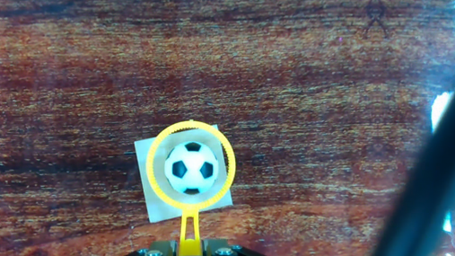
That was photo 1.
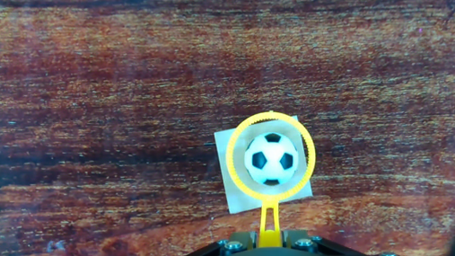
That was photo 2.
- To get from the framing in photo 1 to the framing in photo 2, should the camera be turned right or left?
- left
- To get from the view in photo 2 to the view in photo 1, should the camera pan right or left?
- right
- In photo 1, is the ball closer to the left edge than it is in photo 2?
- yes
